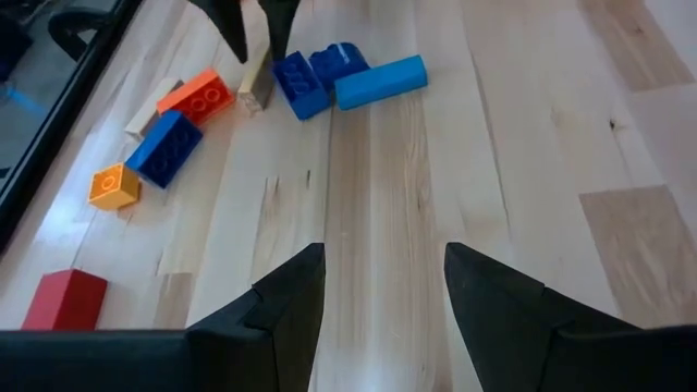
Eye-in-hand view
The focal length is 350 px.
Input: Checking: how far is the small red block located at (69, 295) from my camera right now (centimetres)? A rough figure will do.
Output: 25 cm
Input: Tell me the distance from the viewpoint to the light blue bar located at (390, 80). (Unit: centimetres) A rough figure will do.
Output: 29 cm
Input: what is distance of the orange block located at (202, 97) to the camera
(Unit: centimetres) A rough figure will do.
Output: 33 cm
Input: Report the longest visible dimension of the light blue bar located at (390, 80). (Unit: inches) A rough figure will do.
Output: 3 in
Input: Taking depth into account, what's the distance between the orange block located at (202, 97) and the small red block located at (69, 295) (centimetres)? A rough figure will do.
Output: 20 cm
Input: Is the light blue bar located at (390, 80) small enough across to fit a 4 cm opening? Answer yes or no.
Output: yes
